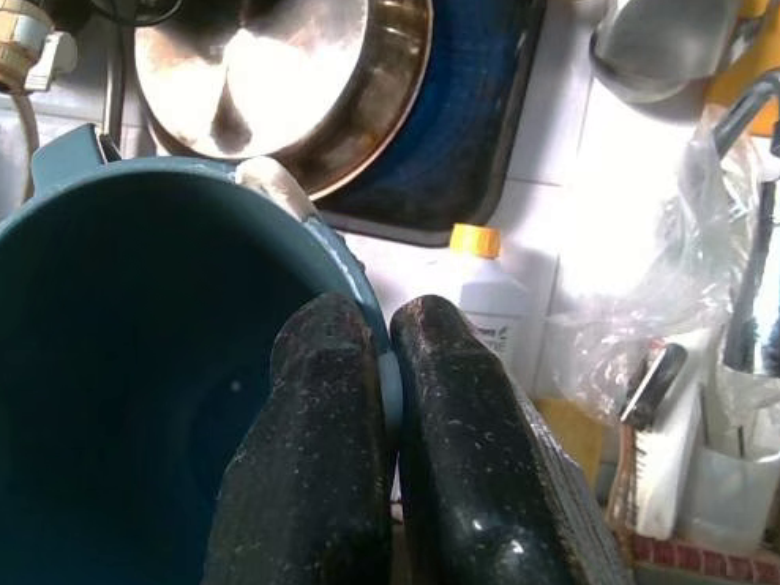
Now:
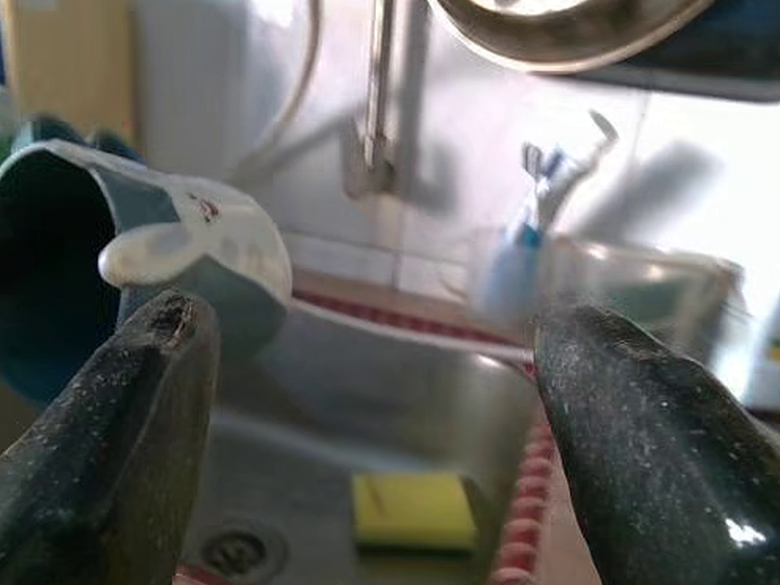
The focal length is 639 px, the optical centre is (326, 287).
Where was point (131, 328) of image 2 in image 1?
on the gripper
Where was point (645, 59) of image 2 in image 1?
[332, 204]
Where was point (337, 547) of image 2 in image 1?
out of view
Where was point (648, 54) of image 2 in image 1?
[334, 200]
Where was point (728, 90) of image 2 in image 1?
[399, 235]
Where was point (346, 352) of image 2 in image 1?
hidden
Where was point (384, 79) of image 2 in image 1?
hidden
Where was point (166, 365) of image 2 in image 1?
on the gripper
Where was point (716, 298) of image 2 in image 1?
hidden
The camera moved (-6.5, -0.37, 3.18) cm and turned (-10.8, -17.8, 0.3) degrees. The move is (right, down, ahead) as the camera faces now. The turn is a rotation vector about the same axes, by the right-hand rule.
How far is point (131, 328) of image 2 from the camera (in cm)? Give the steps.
Match in image 1: it moves with the camera, so can't triangulate
Depth ≈ 8.2 cm
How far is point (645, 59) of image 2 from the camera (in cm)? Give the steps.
Match in image 1: (332, 204)
Lens distortion: small
Without the rotation = (332, 204) rotated by (10.8, 17.8, -0.3) degrees = (543, 67)
Parallax in x = 543 - 645 = -102 px
Pixels from centre = 543 - 326 = 217 px
Depth = (focal length · move right - pixels from centre · move ahead) / parallax = (639 · (-6.5) - 217 · 3.18) / (-102) = (-4153.5 - 690.06) / (-102) = -4843.56 / (-102) = 47.5 cm
